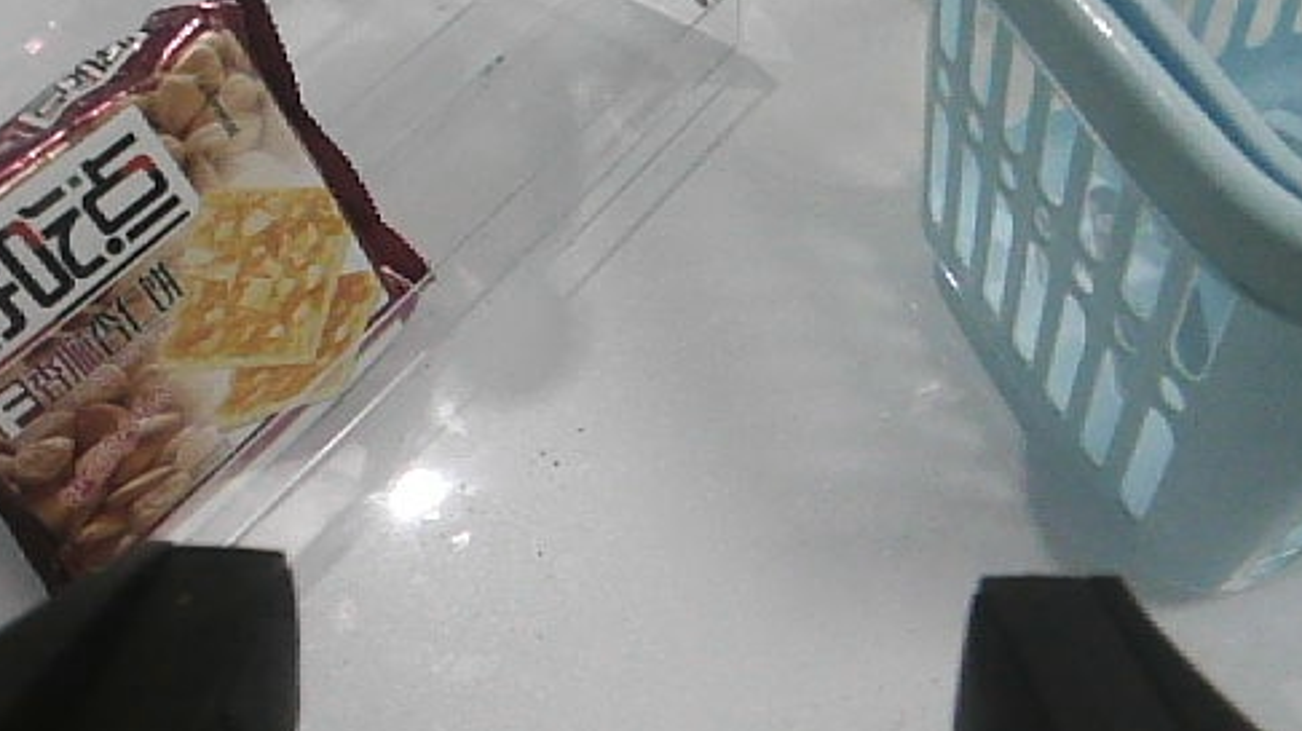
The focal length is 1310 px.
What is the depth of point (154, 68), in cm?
34.6
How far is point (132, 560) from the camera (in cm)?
10.4
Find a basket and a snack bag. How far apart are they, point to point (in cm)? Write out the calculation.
Basket: pixel (1212, 172), depth ≈ 23.1 cm
Snack bag: pixel (156, 266), depth ≈ 35.7 cm
Difference in the image plane ≈ 23.2 cm
Depth difference = 35.7 − 23.1 = 12.6 cm
Straight-line distance = √(difference in the image plane² + depth difference²) = √(23.2² + 12.6²) = 26.4 cm
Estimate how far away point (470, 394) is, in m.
0.43
